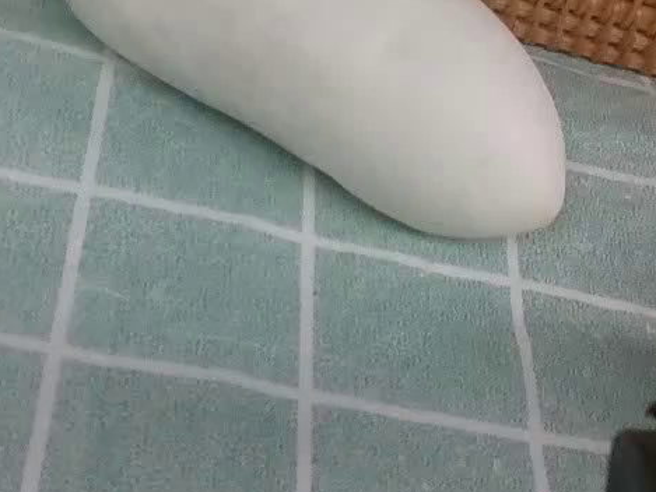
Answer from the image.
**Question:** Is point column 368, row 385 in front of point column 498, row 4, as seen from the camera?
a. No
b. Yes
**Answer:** b.

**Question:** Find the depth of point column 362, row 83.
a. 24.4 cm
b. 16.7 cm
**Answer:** a.

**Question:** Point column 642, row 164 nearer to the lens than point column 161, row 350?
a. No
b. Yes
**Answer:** a.

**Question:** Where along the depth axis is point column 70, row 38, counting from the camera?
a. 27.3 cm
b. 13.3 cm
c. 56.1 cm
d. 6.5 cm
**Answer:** a.

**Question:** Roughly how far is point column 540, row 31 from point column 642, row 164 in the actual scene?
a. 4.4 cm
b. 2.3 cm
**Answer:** a.

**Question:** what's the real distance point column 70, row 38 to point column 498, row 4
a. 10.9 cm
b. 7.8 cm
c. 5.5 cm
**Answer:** a.

